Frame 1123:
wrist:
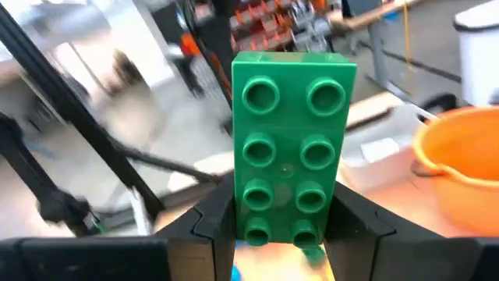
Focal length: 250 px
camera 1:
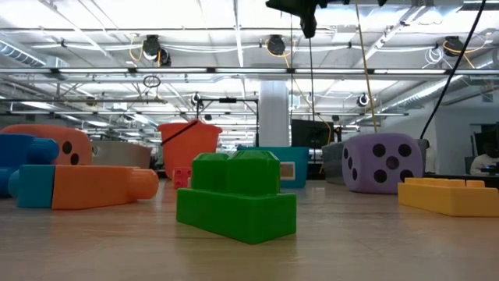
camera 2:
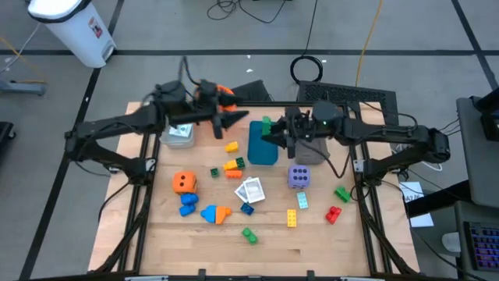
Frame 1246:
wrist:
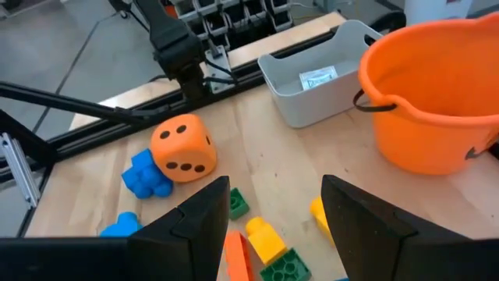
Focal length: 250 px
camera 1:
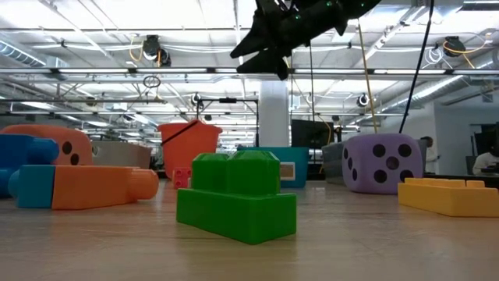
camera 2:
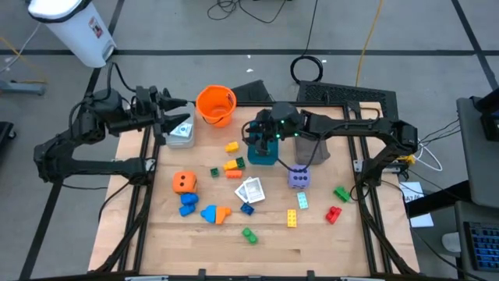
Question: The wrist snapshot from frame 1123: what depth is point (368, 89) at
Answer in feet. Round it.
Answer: The depth is 8 ft.

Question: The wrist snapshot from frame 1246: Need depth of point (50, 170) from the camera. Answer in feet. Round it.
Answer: Maybe 2 ft.

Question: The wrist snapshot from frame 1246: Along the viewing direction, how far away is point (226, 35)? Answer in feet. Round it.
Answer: About 7 ft from the camera.

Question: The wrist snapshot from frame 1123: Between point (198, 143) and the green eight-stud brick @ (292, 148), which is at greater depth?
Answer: Point (198, 143) is deeper.

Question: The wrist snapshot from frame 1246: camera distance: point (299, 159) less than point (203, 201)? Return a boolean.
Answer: false

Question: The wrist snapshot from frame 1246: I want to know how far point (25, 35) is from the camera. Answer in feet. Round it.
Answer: That's 14 ft.

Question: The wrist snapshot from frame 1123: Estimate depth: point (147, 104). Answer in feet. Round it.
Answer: I'd estimate 17 ft.

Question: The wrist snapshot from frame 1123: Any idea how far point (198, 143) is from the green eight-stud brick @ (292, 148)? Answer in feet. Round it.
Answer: I get 10 ft.

